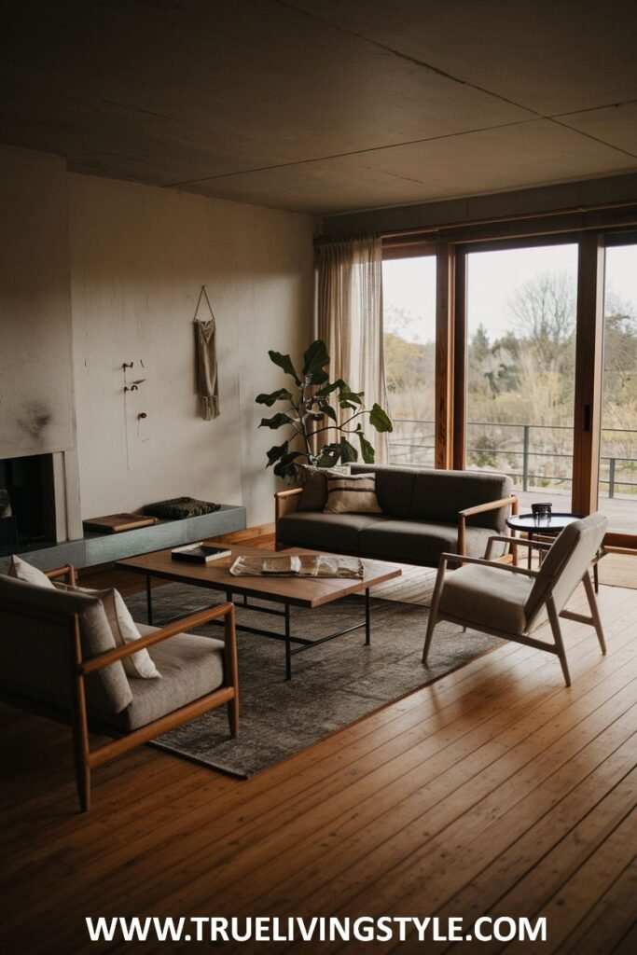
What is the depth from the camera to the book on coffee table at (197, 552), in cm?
489.5
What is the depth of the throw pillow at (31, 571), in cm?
341.4
